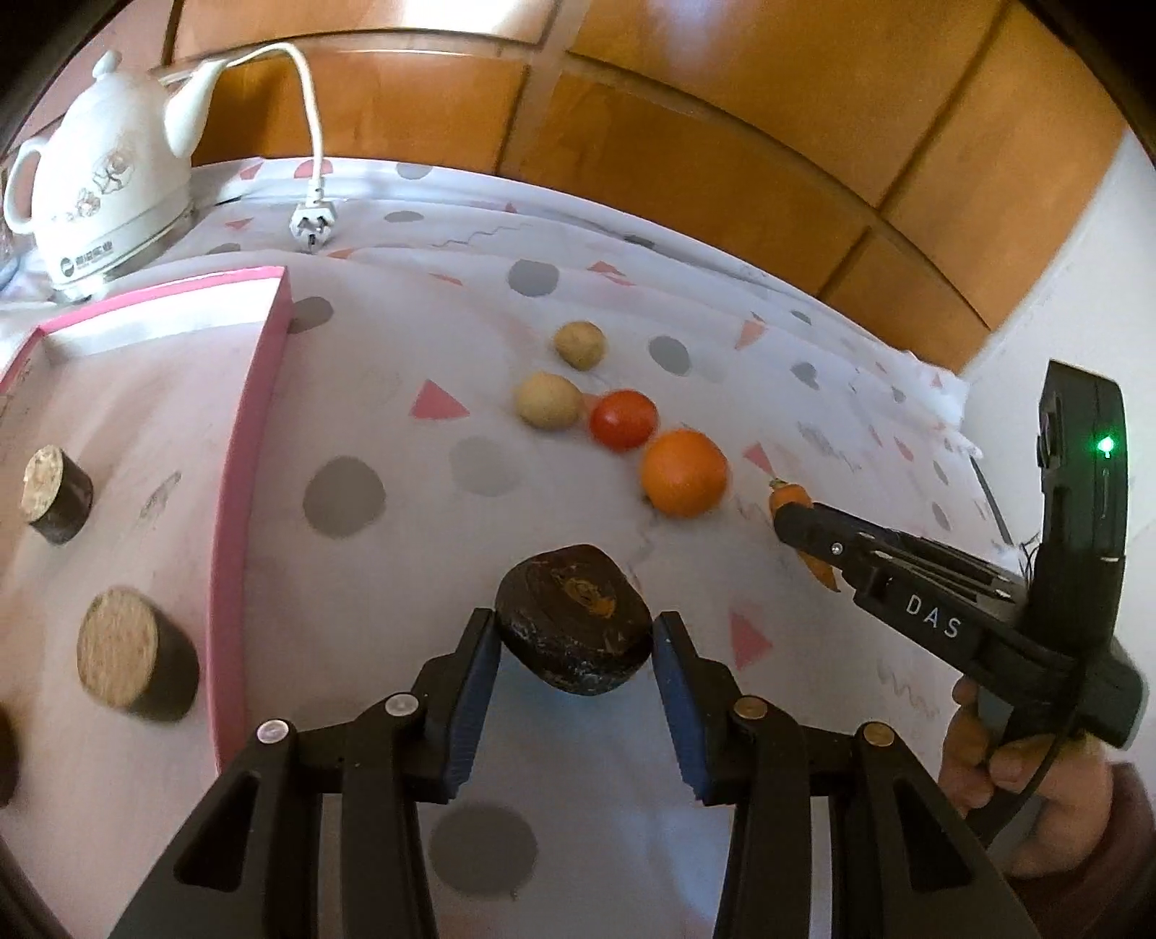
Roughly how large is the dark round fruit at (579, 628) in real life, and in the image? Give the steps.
True size ≈ 4.3 cm
Endpoints: (524, 560), (623, 682)
Size in the image = sqrt((623 - 524)^2 + (682 - 560)^2) = 157 px
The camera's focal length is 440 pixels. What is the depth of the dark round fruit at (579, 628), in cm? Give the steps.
Distance from the camera = focal length * true size / size in the image = 440 * 4.3 / 157 = 12.1 cm
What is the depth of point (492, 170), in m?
0.31
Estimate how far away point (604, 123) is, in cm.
27.9
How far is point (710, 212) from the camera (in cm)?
35.4
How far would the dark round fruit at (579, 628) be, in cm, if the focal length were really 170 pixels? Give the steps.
Distance from the camera = focal length * true size / size in the image = 170 * 4.3 / 157 = 4.7 cm
